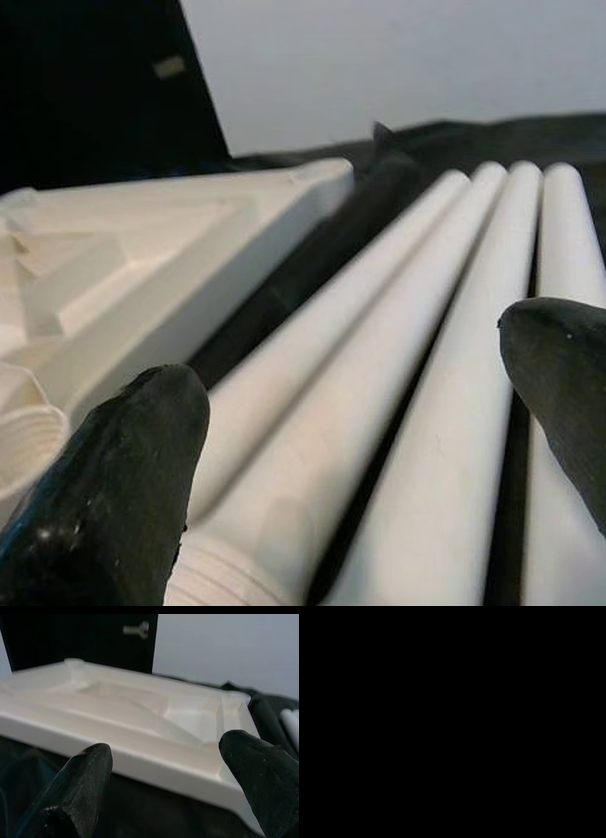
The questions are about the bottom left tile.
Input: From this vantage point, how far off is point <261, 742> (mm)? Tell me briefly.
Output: The camera sees point <261, 742> at a depth of 80 millimeters.
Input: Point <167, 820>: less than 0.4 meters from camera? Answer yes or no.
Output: Yes.
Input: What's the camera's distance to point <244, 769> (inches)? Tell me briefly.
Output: In camera coordinates, point <244, 769> has a depth of 3.2 inches.
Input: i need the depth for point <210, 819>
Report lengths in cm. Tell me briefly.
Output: Along the camera's viewing axis, point <210, 819> is 18.1 centimeters out.
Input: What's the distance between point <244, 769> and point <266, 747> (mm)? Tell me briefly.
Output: The Euclidean distance from point <244, 769> to point <266, 747> measures 13 millimeters.
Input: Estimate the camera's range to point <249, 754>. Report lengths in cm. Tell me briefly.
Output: Point <249, 754> lies at roughly 7.8 centimeters from the camera.
